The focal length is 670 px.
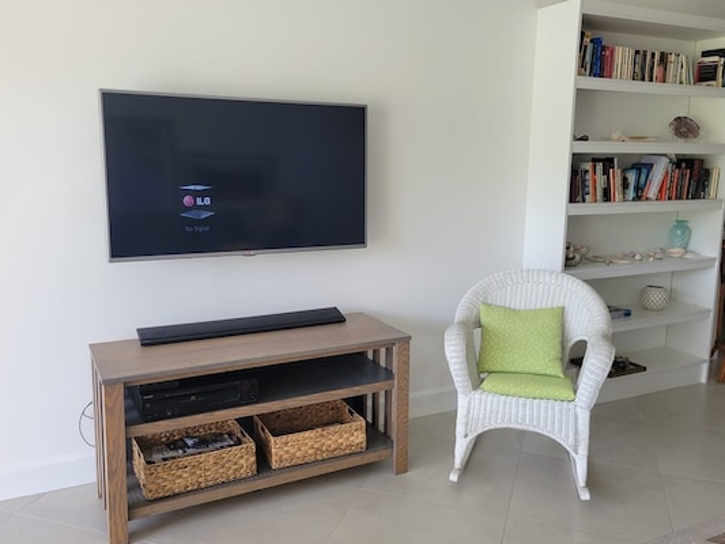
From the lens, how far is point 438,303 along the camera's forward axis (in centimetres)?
337

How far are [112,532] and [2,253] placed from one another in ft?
3.49

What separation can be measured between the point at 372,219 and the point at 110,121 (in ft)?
4.02

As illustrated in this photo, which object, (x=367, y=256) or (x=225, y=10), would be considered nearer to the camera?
(x=225, y=10)

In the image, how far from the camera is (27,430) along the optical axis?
8.56 feet

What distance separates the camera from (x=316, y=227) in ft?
9.33

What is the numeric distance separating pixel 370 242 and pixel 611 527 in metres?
1.55

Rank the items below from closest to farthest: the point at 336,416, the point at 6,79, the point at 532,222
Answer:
the point at 6,79
the point at 336,416
the point at 532,222

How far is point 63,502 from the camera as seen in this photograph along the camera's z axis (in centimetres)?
259

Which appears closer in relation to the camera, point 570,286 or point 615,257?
point 570,286

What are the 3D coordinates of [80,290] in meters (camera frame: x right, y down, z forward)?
(-1.09, 0.07, 2.60)

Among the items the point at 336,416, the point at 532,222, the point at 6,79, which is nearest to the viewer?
the point at 6,79

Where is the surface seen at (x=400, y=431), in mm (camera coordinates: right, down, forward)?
(159, 664, 2780)

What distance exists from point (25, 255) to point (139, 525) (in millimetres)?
1071

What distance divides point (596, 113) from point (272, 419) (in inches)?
93.4

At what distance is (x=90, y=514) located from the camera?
98.7 inches

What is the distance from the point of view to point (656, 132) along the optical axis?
387cm

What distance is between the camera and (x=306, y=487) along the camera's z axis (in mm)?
2702

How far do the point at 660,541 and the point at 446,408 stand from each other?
1.32m

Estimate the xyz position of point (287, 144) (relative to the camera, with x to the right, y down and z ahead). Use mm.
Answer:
(-304, -518, 2707)

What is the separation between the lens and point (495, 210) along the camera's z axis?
135 inches

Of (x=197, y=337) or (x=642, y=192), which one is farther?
(x=642, y=192)

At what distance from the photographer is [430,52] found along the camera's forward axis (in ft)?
10.2
